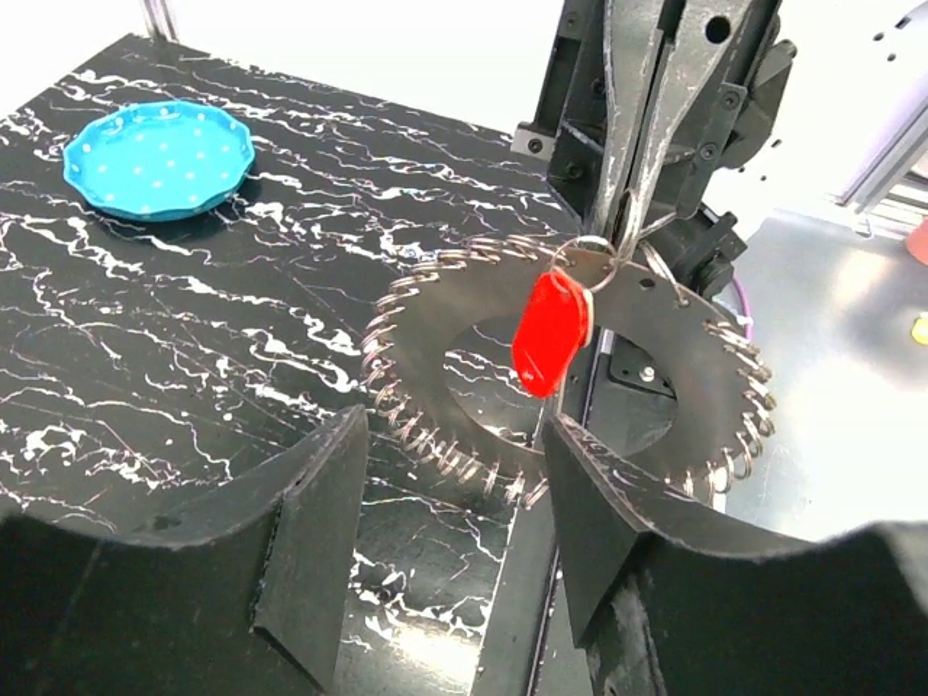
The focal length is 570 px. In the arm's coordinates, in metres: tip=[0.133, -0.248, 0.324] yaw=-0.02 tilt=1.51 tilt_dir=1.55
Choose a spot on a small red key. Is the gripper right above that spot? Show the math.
Small red key: at (551, 331)
Going straight down, the gripper lands at: (454, 447)
Error right in the picture ≈ 0.022 m
Error up in the picture ≈ 0.018 m
Picture right, in the arm's axes = (cos(yaw), sin(yaw)) = (cos(-0.02), sin(-0.02)) = (1.000, -0.020)
Picture up, in the arm's axes = (-sin(yaw), cos(yaw)) = (0.020, 1.000)
Move = error right × picture right + error up × picture up = 0.022 × (1.000, -0.020) + 0.018 × (0.020, 1.000) = (0.022, 0.018) m
Target = tip + move = (0.133, -0.248) + (0.022, 0.018) = (0.155, -0.230) m
Length of the move = √(0.022² + 0.018²) = 0.028 m
Lined up (within 0.02 m)? 0.028 ≥ 0.02, so no
